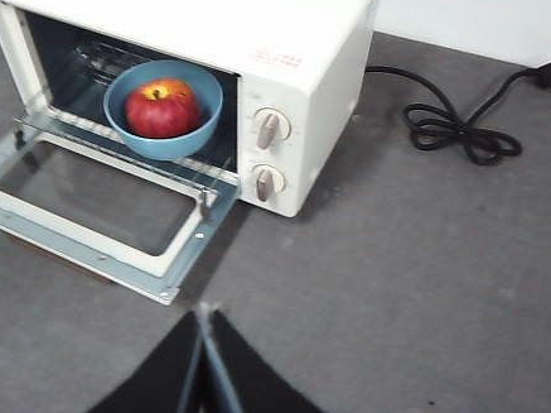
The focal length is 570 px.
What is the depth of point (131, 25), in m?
0.532
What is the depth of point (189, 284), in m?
0.599
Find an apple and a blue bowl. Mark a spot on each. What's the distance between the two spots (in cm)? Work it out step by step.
Apple: at (160, 107), depth ≈ 55.1 cm
Blue bowl: at (163, 149), depth ≈ 56.7 cm
Difference in the image plane ≈ 3.9 cm
Depth difference = 56.7 - 55.1 = 1.6 cm
Total distance = √(difference in the image plane² + depth difference²) = √(3.9² + 1.6²) = 4.2 cm
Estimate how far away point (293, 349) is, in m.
0.550
